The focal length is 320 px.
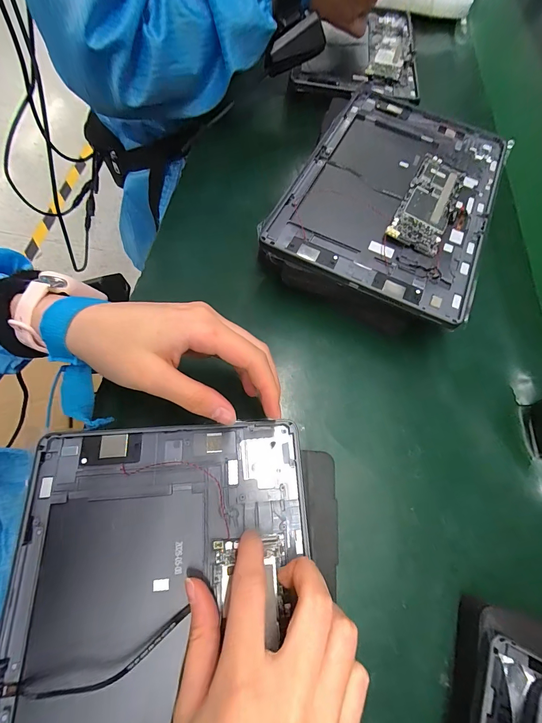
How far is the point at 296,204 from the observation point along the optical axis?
0.274 meters

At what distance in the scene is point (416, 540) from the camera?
0.224 m

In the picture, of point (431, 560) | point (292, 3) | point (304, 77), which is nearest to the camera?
point (431, 560)

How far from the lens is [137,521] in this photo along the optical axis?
0.195 meters

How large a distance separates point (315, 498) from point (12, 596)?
178mm

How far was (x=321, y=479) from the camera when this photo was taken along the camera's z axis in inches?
8.34

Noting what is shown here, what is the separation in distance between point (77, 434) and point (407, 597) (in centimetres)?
24.3

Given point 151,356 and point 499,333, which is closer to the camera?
point 151,356

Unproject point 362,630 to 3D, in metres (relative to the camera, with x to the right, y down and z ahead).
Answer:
(0.058, 0.170, 0.199)

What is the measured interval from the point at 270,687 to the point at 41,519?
15.5 centimetres

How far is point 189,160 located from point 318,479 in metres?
0.415

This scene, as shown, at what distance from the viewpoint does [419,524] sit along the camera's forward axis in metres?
0.228

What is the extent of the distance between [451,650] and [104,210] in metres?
1.307

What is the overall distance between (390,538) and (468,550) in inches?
2.16

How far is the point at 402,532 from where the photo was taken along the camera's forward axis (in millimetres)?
225

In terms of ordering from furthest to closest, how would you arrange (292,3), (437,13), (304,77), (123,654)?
(437,13)
(304,77)
(292,3)
(123,654)

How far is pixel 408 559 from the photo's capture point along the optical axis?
0.718 ft

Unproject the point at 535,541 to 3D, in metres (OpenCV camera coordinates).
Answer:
(0.187, 0.127, 0.223)

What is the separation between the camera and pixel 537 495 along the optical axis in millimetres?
236

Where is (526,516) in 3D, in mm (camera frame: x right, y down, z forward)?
(187, 113, 231)

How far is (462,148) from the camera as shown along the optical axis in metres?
0.320

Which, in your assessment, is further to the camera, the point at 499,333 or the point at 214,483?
the point at 499,333
